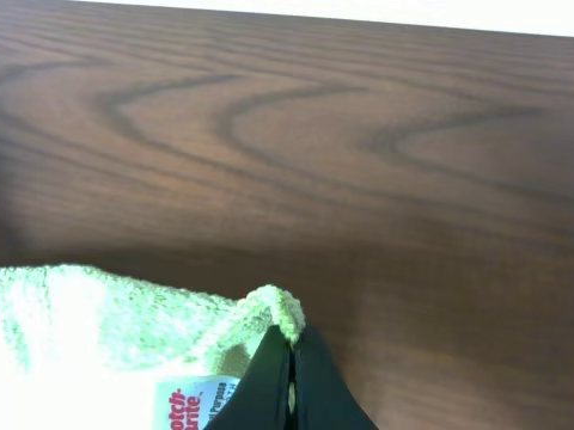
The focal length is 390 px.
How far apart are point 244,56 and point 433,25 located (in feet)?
0.454

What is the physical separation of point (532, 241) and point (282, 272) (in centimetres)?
13.5

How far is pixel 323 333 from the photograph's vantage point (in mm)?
200

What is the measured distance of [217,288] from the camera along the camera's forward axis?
0.711 ft

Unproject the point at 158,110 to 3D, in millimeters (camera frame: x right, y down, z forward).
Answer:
(-91, -74, 274)

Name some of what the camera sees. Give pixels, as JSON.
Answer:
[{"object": "white label", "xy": [188, 400]}]

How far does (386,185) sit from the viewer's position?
228mm

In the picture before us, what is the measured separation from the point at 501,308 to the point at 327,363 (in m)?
0.159

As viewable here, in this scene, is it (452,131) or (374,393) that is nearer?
(374,393)

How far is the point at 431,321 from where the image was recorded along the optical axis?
0.643 feet

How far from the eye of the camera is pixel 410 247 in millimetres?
212

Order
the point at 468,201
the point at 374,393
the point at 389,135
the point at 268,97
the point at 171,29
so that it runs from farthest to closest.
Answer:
the point at 171,29
the point at 268,97
the point at 389,135
the point at 468,201
the point at 374,393

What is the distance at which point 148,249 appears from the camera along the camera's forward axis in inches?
9.12

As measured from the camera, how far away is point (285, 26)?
0.954ft

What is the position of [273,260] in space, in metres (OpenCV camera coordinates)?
(-0.008, 0.026, 0.219)

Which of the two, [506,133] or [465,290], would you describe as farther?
[506,133]

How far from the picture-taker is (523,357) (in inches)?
7.25

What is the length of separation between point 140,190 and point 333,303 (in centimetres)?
14.1
